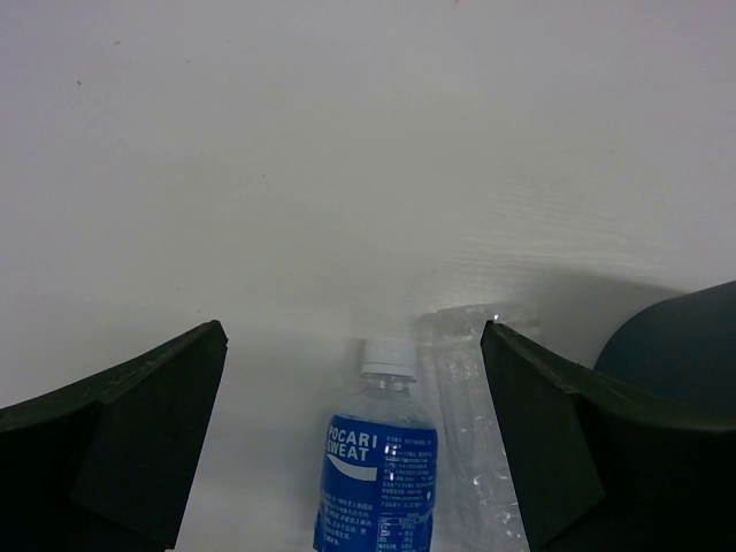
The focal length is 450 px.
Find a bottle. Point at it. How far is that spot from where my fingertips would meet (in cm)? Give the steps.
Where the fingertips would meet: pixel (351, 332), depth ≈ 14.9 cm
Bottle: pixel (380, 468), depth ≈ 22.0 cm
Ahead = object depth - fingertip depth = 22.0 - 14.9 = 7.1 cm
Right of the fingertips ≈ 1.1 cm
Down from the fingertips ≈ 7.6 cm
Distance = √(ahead² + right² + down²) = √(7.1² + 1.1² + 7.6²) = 10.5 cm
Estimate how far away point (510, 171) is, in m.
0.304
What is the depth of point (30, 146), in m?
0.312
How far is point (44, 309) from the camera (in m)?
0.292
